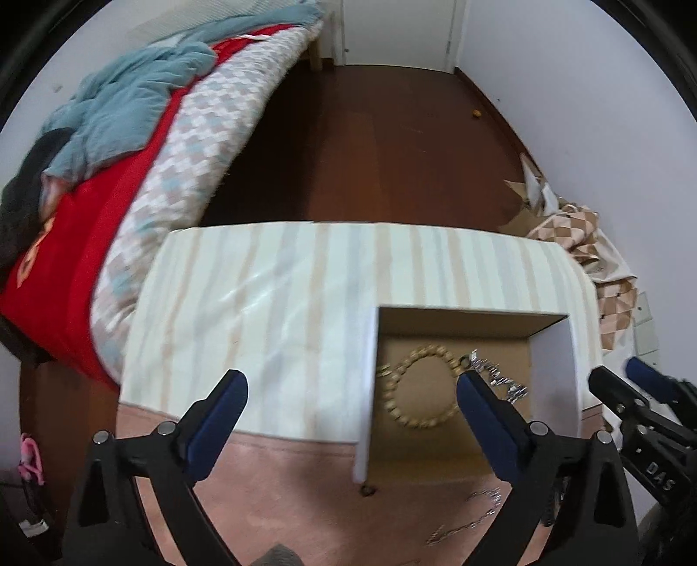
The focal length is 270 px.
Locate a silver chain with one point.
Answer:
[501,379]

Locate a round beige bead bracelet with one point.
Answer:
(421, 388)

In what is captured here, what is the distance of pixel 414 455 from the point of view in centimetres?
19.7

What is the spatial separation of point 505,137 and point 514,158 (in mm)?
176

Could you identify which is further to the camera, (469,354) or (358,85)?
(358,85)

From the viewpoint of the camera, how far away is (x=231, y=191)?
2.941 ft

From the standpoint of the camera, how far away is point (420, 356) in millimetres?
228

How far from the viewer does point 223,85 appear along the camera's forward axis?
43.7 centimetres

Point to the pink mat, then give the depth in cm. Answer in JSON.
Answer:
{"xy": [296, 488], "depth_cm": 18.7}

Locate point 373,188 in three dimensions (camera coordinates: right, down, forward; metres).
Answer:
(0.084, -0.379, 0.893)

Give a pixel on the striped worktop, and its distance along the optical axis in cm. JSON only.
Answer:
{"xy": [270, 305], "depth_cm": 25.3}

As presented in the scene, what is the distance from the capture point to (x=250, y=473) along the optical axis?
0.190 m

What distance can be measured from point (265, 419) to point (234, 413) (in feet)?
0.448

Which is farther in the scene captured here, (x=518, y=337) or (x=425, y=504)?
(x=518, y=337)

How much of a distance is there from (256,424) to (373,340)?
0.452 feet

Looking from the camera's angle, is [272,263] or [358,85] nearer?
[272,263]

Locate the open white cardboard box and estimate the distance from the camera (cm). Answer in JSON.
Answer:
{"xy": [368, 392], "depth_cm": 15.5}

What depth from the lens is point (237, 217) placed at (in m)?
0.845

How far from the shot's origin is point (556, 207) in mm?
609

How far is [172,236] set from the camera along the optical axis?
0.968ft

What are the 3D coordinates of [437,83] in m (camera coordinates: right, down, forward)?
(0.597, -1.451, 1.329)

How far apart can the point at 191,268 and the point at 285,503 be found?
26.7 centimetres
